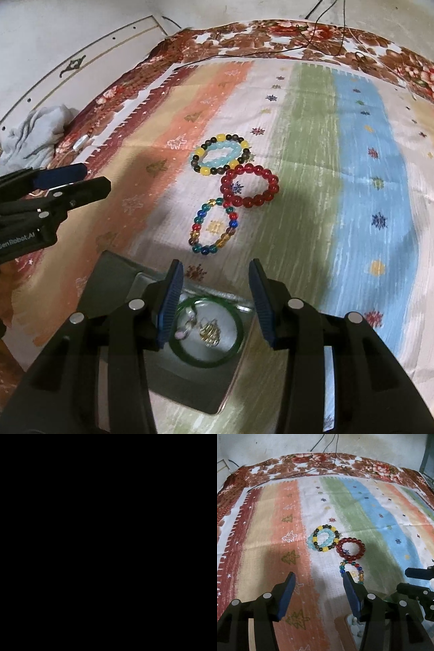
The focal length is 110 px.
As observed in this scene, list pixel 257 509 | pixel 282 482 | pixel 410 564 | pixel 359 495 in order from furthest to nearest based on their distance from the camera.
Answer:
pixel 282 482
pixel 359 495
pixel 257 509
pixel 410 564

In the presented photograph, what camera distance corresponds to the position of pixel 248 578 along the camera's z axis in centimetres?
20.5

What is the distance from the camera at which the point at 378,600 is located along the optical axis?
69 millimetres

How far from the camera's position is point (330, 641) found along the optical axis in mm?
143

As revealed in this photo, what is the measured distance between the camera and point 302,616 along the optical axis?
16.8 cm

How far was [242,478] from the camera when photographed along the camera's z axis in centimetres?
53.8

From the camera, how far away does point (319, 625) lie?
0.528 feet

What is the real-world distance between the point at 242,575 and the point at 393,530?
1.512 ft

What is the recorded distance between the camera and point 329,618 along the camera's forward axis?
0.173 metres

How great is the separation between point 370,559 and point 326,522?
0.542ft

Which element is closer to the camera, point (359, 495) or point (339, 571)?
point (339, 571)

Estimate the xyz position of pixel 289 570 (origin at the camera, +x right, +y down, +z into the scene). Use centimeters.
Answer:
(-7.7, 6.1, 22.9)

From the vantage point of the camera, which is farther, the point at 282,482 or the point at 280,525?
the point at 282,482

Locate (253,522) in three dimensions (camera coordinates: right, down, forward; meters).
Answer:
(-0.235, -0.068, 0.317)

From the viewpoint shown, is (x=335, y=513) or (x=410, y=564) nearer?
(x=410, y=564)

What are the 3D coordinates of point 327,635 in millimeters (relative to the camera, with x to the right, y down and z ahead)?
(6, 164, 151)

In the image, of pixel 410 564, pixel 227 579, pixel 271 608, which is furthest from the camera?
pixel 410 564

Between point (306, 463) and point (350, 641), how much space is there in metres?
0.925

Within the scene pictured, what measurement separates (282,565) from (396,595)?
0.268 m

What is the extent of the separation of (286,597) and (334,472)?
74.1 centimetres

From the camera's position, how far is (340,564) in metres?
0.251

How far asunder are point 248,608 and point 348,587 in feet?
0.286

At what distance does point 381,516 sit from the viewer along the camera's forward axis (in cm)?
37.8
